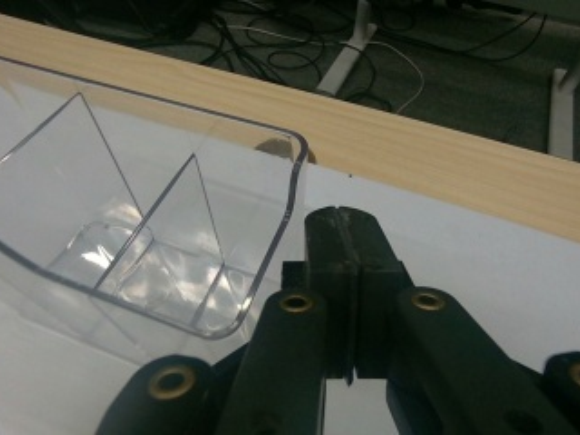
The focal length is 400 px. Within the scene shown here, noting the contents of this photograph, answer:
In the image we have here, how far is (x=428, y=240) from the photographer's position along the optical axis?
0.215m

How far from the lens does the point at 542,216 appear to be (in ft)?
0.834

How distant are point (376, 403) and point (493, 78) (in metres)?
1.527

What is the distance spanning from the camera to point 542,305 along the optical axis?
0.631ft

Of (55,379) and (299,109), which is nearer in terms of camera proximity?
(55,379)

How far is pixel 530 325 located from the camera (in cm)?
18.6

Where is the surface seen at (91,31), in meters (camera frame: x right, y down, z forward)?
(-0.698, -0.655, 1.398)

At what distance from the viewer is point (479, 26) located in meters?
1.607

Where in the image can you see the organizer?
[127, 209]

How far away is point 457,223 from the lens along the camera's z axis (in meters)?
0.221

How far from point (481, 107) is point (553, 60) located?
1.519 ft

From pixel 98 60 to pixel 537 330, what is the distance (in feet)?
1.269

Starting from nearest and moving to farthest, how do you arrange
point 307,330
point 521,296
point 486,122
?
point 307,330
point 521,296
point 486,122

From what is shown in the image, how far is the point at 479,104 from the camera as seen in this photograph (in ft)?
4.307

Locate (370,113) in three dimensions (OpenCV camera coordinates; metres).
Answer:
(0.065, -0.083, 0.313)

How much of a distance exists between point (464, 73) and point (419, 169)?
135.1cm

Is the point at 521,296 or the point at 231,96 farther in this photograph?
the point at 231,96

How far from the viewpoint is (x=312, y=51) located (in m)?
1.479
